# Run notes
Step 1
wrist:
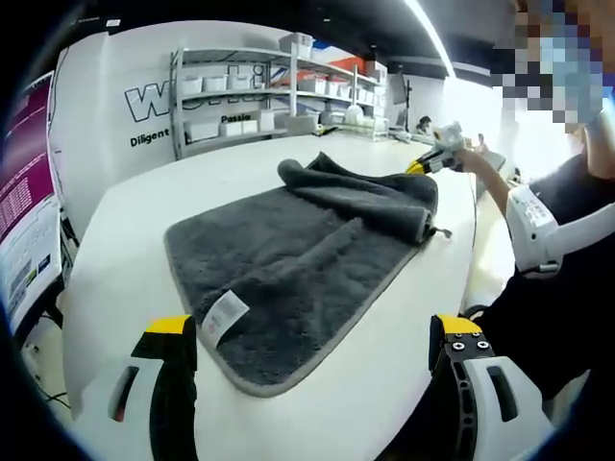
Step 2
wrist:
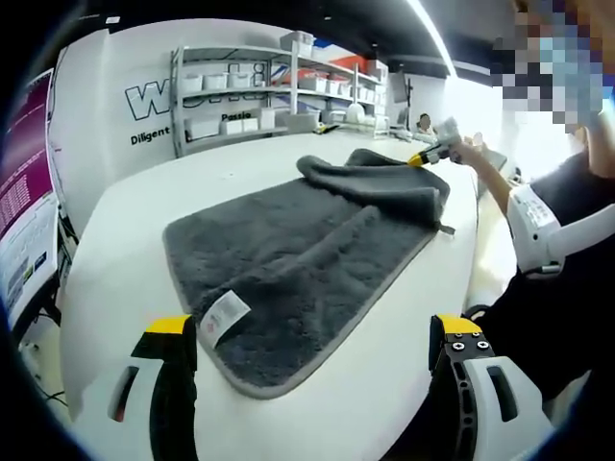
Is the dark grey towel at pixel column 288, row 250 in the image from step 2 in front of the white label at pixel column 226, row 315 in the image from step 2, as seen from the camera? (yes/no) no
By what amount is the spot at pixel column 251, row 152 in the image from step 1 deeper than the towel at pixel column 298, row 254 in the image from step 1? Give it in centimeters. 60.4 centimeters
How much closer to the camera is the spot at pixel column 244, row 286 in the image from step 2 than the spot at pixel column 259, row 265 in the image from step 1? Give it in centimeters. 4.6 centimeters
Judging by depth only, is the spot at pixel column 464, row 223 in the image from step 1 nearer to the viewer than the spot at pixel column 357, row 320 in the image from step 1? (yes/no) no
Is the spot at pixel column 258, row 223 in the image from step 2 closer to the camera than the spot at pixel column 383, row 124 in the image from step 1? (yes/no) yes
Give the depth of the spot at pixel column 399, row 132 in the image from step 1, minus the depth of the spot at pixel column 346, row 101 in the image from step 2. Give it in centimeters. -219.6 centimeters
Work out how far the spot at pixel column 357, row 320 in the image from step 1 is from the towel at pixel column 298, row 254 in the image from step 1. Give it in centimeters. 10.7 centimeters
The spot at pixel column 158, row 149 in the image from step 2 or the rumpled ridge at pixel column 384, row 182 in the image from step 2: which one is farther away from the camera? the spot at pixel column 158, row 149 in the image from step 2
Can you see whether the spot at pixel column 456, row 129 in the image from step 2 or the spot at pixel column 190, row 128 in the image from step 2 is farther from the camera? the spot at pixel column 190, row 128 in the image from step 2
